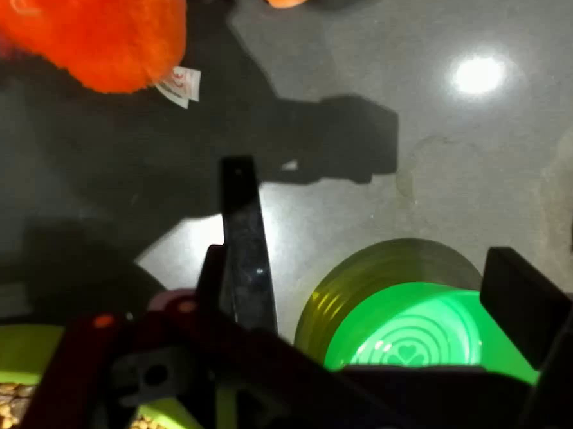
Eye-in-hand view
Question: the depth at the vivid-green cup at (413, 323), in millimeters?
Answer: 271

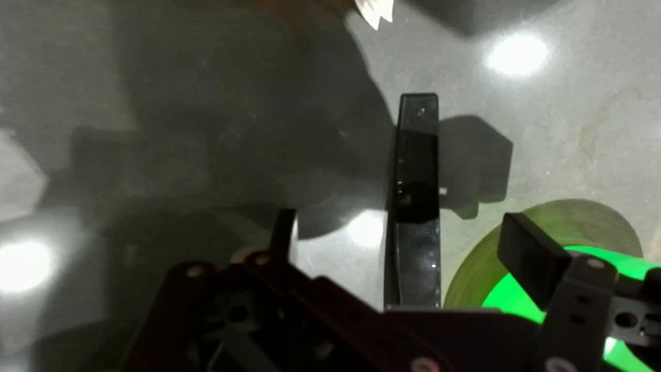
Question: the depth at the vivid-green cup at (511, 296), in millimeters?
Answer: 182

